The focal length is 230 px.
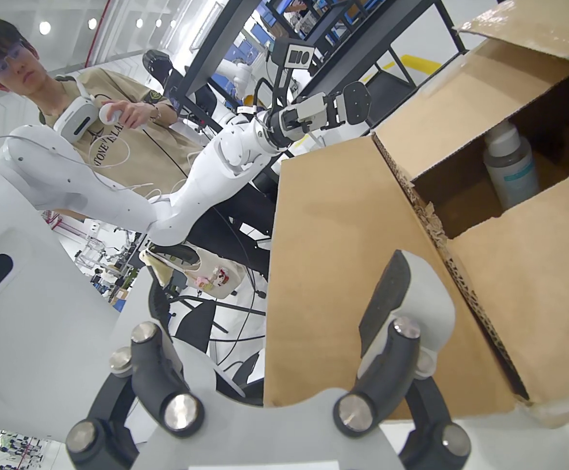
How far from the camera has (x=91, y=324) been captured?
0.314 metres

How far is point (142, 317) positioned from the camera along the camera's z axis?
0.082m

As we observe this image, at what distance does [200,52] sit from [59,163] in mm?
454

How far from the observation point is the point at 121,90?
0.769 m

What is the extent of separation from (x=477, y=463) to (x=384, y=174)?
0.279 metres

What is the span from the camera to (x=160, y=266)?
1365mm

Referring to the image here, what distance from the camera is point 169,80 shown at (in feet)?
4.274

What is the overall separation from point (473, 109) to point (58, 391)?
55.6 centimetres

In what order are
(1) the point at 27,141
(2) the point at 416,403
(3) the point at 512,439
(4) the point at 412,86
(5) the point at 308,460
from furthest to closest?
(4) the point at 412,86, (1) the point at 27,141, (3) the point at 512,439, (2) the point at 416,403, (5) the point at 308,460

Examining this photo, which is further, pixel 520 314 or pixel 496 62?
pixel 496 62

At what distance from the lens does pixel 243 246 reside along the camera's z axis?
1.002 m

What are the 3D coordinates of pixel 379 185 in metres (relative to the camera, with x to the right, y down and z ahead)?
(0.089, -0.045, 0.222)

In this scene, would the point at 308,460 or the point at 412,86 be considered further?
the point at 412,86

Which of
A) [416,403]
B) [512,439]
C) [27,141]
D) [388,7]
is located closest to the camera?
[416,403]

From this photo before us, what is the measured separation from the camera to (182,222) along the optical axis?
0.619 metres

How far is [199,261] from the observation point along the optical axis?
51.78 inches

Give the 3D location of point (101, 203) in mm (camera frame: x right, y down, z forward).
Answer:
(-394, -64, 477)

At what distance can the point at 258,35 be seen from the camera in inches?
122.94

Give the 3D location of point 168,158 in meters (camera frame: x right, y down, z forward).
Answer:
(-0.424, -0.269, 0.831)

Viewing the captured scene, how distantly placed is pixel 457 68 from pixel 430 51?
6.782 feet

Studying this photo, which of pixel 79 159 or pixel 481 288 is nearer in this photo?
pixel 481 288

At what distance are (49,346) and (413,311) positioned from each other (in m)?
0.403

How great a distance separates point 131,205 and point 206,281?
3.039 feet
